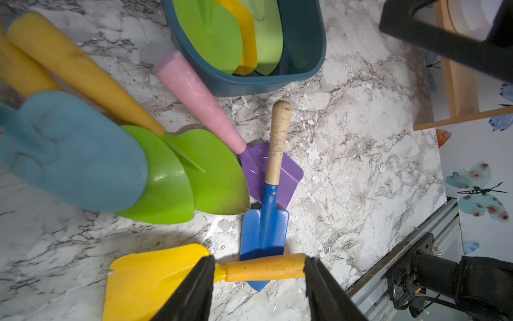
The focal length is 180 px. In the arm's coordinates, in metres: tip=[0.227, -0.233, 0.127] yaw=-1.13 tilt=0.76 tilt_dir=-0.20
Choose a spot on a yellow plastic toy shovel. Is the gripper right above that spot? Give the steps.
Yellow plastic toy shovel: at (145, 278)
Spot straight below the gripper: (205, 224)
Error right in the picture ≈ -0.055 m
Error up in the picture ≈ -0.036 m
Picture right, in the arm's axes = (cos(yaw), sin(yaw)) = (cos(-1.13), sin(-1.13)) = (0.427, -0.904)
Picture up, in the arm's axes = (-sin(yaw), cos(yaw)) = (0.904, 0.427)
Move = error right * picture right + error up * picture up = -0.055 * (0.427, -0.904) + (-0.036) * (0.904, 0.427) = (-0.056, 0.034) m
New position = tip + move = (0.227, -0.233) + (-0.056, 0.034) = (0.171, -0.199) m
Length of the move = sqrt((-0.056)^2 + 0.034^2) = 0.066 m
Lined up (within 0.02 m)? 0.066 >= 0.02, so no
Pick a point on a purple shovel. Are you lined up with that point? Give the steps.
Purple shovel: at (173, 70)
Spot straight below the gripper: (205, 224)
Error right in the picture ≈ -0.042 m
Error up in the picture ≈ 0.116 m
Picture right, in the arm's axes = (cos(yaw), sin(yaw)) = (cos(-1.13), sin(-1.13)) = (0.427, -0.904)
Picture up, in the arm's axes = (-sin(yaw), cos(yaw)) = (0.904, 0.427)
Move = error right * picture right + error up * picture up = -0.042 * (0.427, -0.904) + 0.116 * (0.904, 0.427) = (0.087, 0.087) m
New position = tip + move = (0.227, -0.233) + (0.087, 0.087) = (0.314, -0.146) m
Length of the move = sqrt(0.087^2 + 0.087^2) = 0.123 m
Lined up (within 0.02 m)? 0.123 >= 0.02, so no
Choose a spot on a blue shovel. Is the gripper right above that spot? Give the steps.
Blue shovel: at (266, 222)
Spot straight below the gripper: (205, 224)
Error right in the picture ≈ 0.068 m
Error up in the picture ≈ -0.002 m
Picture right, in the arm's axes = (cos(yaw), sin(yaw)) = (cos(-1.13), sin(-1.13)) = (0.427, -0.904)
Picture up, in the arm's axes = (-sin(yaw), cos(yaw)) = (0.904, 0.427)
Move = error right * picture right + error up * picture up = 0.068 * (0.427, -0.904) + (-0.002) * (0.904, 0.427) = (0.027, -0.062) m
New position = tip + move = (0.227, -0.233) + (0.027, -0.062) = (0.254, -0.295) m
Length of the move = sqrt(0.027^2 + (-0.062)^2) = 0.068 m
Lined up (within 0.02 m)? 0.068 >= 0.02, so no
